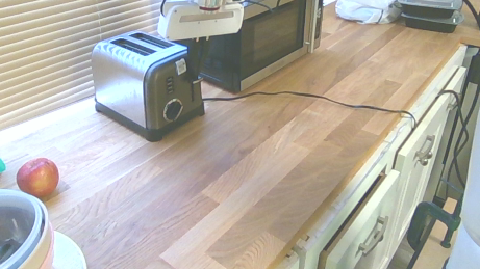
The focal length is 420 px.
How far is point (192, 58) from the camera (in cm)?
92.9
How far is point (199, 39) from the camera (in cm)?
90.8
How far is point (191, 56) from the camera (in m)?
0.93
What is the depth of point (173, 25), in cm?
83.8
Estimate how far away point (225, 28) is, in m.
0.93
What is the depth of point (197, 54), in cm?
92.4
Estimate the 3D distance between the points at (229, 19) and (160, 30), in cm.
16.3
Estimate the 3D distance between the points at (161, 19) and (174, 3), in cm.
4.1
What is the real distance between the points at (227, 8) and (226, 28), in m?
0.05
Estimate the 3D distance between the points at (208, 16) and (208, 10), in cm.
2.7
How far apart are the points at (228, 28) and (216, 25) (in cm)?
3.8
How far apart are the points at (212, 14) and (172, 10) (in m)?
0.10
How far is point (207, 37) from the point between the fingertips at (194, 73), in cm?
9.2
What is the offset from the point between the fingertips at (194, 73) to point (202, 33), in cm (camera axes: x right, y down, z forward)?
2.3, -8.2, -6.4
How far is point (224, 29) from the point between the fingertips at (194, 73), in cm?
12.2
